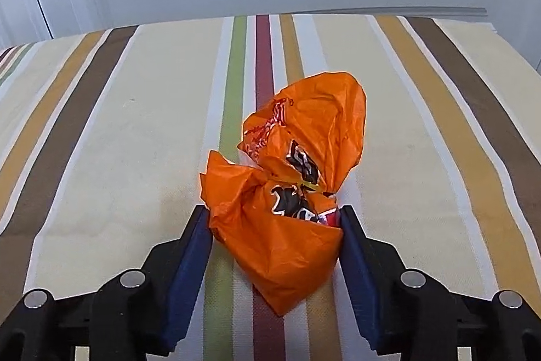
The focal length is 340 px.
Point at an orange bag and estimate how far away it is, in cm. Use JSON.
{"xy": [275, 214], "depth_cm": 10.8}
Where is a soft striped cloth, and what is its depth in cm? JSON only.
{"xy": [41, 164], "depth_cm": 17.8}
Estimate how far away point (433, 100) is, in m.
0.207
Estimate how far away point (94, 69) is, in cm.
25.1
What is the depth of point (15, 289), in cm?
11.9
